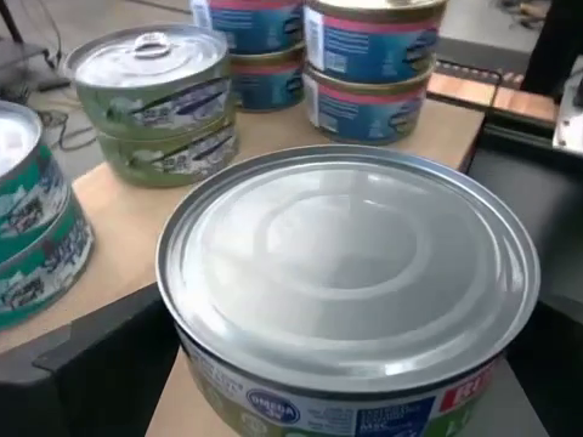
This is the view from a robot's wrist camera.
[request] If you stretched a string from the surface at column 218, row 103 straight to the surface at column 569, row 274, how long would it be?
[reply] 13.7 inches.
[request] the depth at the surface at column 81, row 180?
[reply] 9.4 inches.
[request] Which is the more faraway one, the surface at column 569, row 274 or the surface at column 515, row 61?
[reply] The surface at column 515, row 61.
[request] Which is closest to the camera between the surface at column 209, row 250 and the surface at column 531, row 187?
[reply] The surface at column 209, row 250.
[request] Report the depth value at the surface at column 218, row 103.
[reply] 8.5 inches.
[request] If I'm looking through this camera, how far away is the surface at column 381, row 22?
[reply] 7.7 inches.
